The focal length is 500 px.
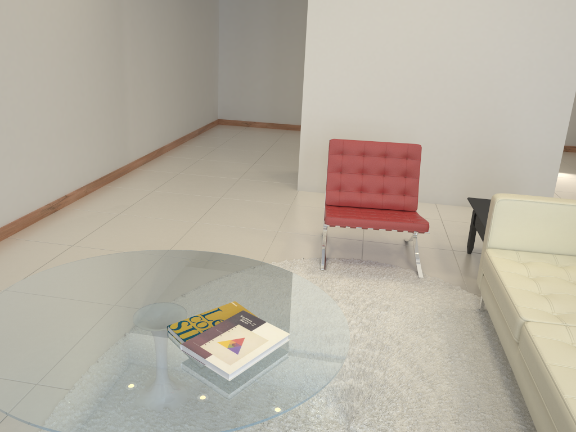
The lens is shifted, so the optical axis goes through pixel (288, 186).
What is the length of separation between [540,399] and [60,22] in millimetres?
4218

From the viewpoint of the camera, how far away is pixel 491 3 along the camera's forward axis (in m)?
4.43

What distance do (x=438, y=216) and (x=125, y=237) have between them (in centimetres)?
279

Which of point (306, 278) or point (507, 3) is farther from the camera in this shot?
point (507, 3)

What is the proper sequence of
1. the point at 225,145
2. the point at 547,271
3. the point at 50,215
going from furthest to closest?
the point at 225,145, the point at 50,215, the point at 547,271

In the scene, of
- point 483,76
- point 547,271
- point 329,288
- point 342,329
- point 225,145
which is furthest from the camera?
point 225,145

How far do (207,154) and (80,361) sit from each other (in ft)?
16.1

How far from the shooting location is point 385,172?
12.3ft

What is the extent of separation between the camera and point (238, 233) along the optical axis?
4.02 meters

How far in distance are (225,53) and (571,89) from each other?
5471 mm

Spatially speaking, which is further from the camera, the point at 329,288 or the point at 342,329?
the point at 329,288

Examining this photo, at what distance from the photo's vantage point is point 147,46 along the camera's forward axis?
576 centimetres

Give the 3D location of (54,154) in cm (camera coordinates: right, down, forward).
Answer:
(-198, -27, 422)

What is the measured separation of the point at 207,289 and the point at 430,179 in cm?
324

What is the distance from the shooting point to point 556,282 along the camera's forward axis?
247cm

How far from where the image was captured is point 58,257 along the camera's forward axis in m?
3.46

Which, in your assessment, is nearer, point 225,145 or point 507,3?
point 507,3

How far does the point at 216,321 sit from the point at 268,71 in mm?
6807

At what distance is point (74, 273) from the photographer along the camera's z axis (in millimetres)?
2399

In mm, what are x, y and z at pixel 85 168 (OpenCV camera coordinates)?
(-1914, -172, 4713)

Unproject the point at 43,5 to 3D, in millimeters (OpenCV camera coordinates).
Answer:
(-1916, -1418, 3895)

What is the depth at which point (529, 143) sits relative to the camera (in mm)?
4704

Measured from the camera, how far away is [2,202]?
3.66 meters
